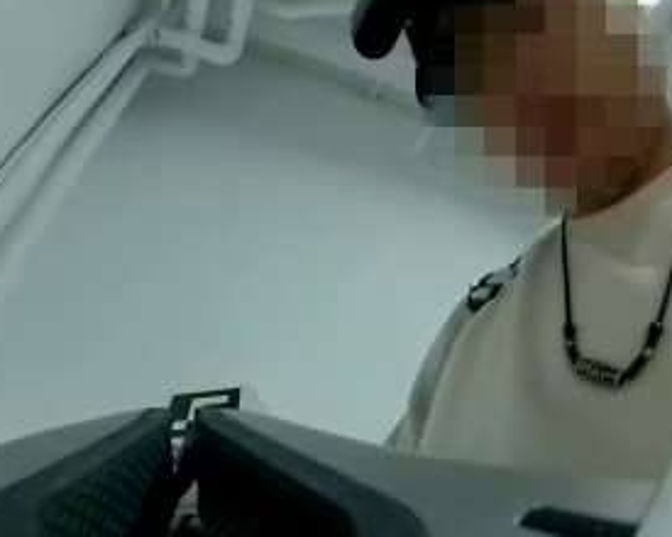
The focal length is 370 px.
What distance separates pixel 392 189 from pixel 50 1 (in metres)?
1.731

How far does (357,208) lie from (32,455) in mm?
1791

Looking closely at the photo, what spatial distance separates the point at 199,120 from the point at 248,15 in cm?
53.5

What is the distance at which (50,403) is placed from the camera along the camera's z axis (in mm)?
812

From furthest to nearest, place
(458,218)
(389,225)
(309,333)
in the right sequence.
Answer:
(458,218)
(389,225)
(309,333)

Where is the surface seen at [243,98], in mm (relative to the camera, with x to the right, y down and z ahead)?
(-436, -891, 1774)

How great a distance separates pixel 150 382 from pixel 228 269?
50.0 cm

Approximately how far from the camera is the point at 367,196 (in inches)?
74.16

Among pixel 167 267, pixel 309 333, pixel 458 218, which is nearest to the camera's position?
pixel 167 267

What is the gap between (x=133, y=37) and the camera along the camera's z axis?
115.7cm

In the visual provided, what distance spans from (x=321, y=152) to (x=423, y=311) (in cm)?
90.2

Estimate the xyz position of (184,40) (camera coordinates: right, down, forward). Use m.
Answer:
(-0.571, -0.979, 1.296)

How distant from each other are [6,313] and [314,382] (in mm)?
1074

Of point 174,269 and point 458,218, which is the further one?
point 458,218

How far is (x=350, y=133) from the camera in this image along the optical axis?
6.744 ft

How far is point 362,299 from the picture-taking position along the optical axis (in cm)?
160.0

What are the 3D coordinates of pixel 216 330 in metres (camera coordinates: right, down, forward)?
(-0.392, 0.219, 1.204)

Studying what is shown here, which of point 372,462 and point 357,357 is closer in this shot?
point 372,462

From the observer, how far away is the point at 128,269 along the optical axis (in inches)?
43.48

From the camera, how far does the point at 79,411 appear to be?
0.855 metres

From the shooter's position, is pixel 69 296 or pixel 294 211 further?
pixel 294 211

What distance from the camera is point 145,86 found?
1.490 m

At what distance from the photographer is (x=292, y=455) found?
0.085 m
